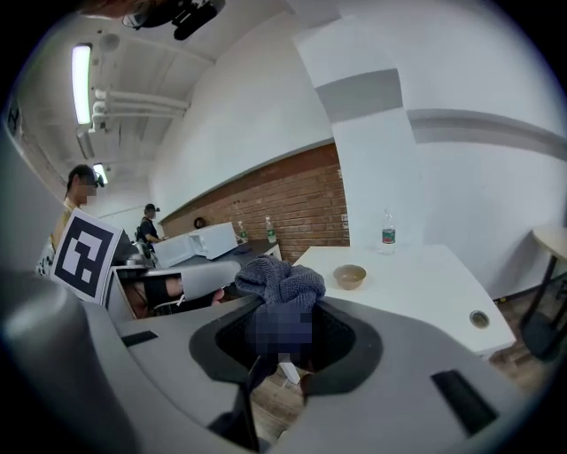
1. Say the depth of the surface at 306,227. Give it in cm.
104.5
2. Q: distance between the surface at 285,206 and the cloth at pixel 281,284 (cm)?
102.5
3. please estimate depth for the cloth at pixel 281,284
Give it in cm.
9.3
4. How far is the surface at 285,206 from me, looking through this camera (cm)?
109.9
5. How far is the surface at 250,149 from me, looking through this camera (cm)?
100.9
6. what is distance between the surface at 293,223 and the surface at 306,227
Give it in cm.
11.2
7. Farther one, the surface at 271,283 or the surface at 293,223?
surface at 293,223
